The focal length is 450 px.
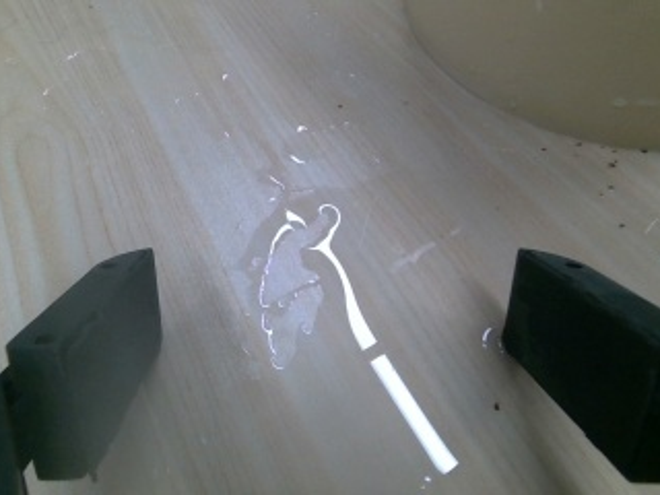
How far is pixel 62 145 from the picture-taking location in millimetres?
126

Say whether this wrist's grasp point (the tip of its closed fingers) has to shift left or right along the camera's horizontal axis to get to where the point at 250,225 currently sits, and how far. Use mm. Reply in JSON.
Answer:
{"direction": "left", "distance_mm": 20}

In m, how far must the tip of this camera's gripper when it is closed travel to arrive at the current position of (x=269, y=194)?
0.028

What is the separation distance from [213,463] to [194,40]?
0.437ft

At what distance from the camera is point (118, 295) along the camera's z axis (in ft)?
0.227

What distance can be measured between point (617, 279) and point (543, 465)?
51mm

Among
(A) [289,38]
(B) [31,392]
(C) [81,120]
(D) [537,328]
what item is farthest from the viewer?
(A) [289,38]

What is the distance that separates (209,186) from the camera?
0.122m

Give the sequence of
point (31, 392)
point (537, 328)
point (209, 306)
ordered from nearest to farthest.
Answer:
point (31, 392)
point (537, 328)
point (209, 306)

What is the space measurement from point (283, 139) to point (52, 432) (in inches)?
3.81

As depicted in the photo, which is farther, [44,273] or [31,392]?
[44,273]

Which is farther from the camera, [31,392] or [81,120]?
[81,120]

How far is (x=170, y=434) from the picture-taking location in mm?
91

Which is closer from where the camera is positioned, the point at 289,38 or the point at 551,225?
the point at 551,225

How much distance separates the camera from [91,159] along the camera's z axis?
0.406 ft

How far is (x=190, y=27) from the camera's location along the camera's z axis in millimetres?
154

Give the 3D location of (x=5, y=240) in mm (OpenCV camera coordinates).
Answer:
(-85, -2, 110)

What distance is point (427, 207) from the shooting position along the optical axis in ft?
0.403

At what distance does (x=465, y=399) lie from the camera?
9.9 centimetres

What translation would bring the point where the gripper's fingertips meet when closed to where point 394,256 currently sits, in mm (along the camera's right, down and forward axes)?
(17, -4, 2)

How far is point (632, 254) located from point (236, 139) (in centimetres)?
11.0

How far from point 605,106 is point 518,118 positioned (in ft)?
0.072

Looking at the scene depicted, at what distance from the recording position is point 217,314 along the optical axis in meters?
0.104

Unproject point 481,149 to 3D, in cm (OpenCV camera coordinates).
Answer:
(4.4, -2.9, 13.4)

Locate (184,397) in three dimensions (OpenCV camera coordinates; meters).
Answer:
(-0.032, 0.032, 0.095)

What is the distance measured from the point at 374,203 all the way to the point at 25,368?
9.0 centimetres

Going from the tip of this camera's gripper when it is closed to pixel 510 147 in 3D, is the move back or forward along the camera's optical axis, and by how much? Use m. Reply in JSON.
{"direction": "forward", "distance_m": 0.022}
